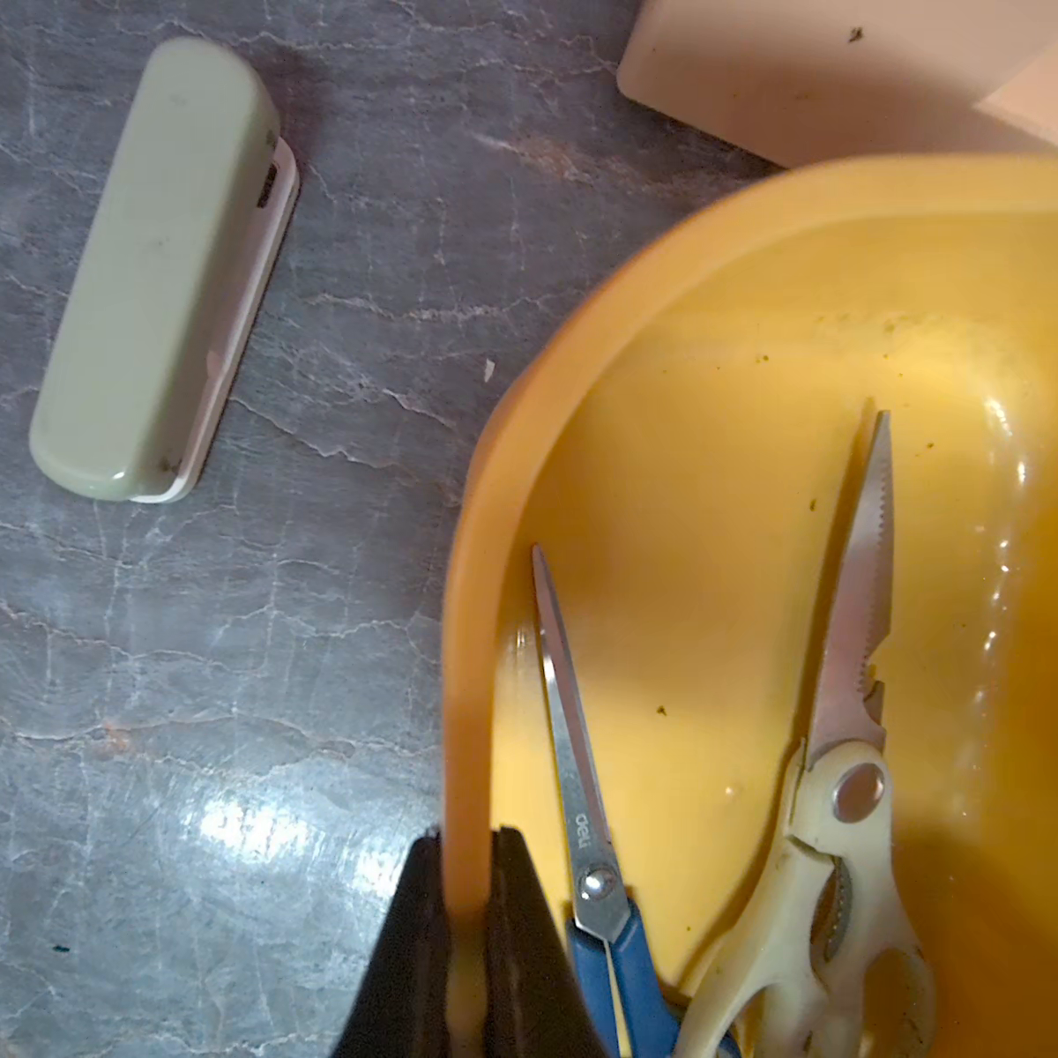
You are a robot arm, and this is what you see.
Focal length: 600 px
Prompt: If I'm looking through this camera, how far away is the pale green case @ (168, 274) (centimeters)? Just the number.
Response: 13.9

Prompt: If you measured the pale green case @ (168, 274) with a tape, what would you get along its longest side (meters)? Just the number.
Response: 0.102

